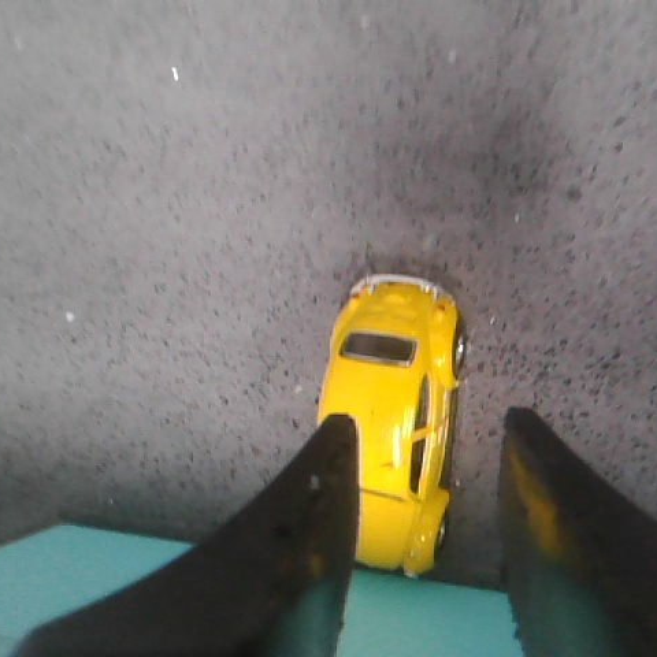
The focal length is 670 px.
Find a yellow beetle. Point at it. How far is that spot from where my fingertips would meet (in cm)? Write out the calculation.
Where the fingertips would meet: at (421, 492), depth ≈ 11.6 cm
Yellow beetle: at (397, 349), depth ≈ 22.5 cm
Forward = object depth - fingertip depth = 22.5 - 11.6 = 10.9 cm
Right of the fingertips ≈ -0.8 cm
Down from the fingertips ≈ -1.7 cm
Distance = sqrt(forward^2 + right^2 + down^2) = sqrt(10.9^2 + (-0.8)^2 + (-1.7)^2) = 11.1 cm
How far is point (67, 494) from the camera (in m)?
0.30
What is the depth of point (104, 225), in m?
0.29
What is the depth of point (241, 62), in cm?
26.2
